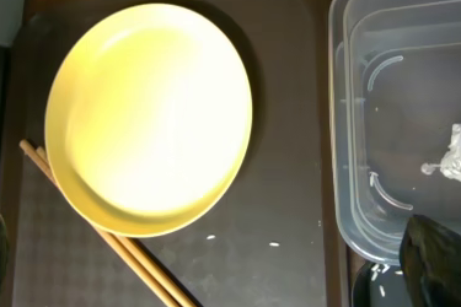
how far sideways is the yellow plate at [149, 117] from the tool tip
Roughly 4.3 cm to the left for the yellow plate at [149, 117].
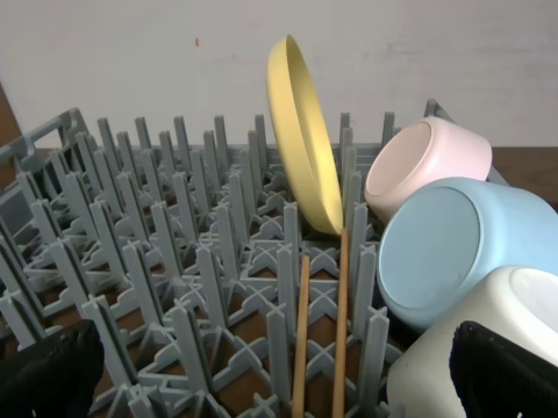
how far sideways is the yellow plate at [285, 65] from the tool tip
Roughly 1.0 cm to the right for the yellow plate at [285, 65].
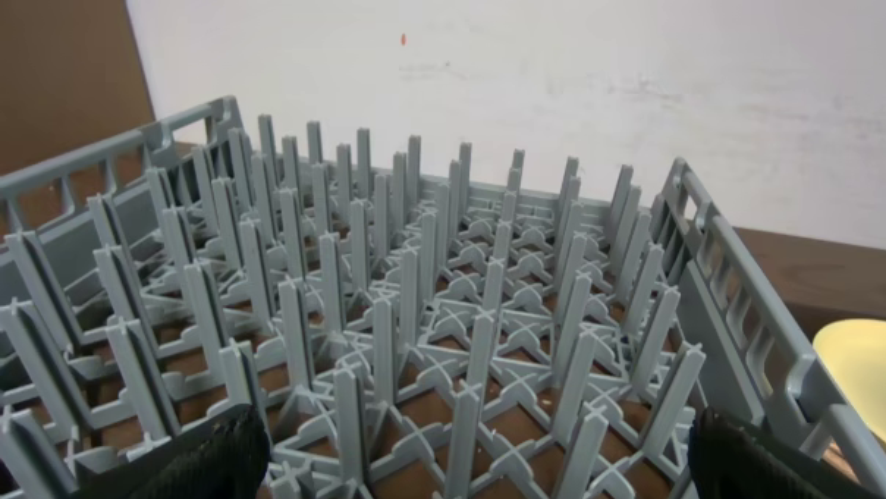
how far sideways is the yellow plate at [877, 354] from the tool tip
Roughly 33.3 cm to the right for the yellow plate at [877, 354].
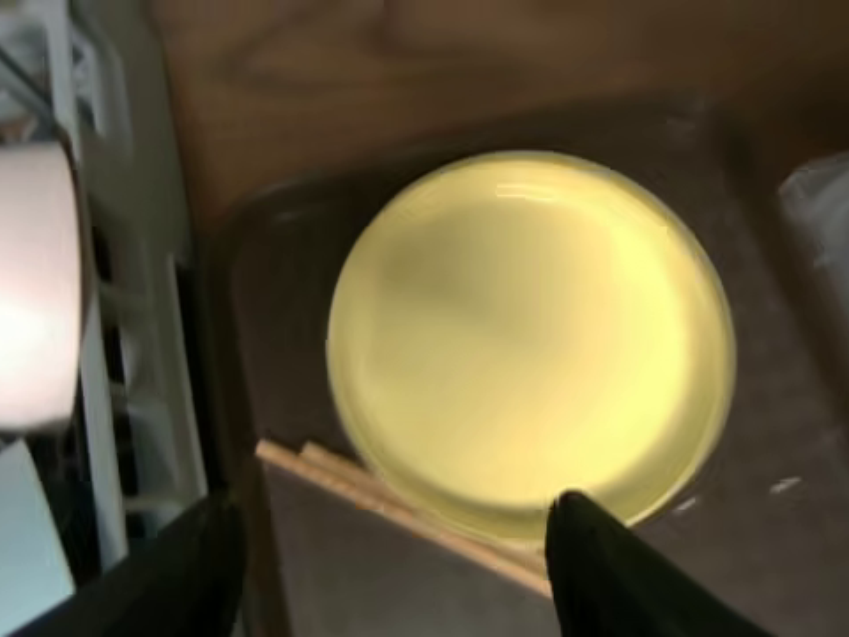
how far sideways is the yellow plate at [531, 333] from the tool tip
Roughly 7.2 cm to the right for the yellow plate at [531, 333].
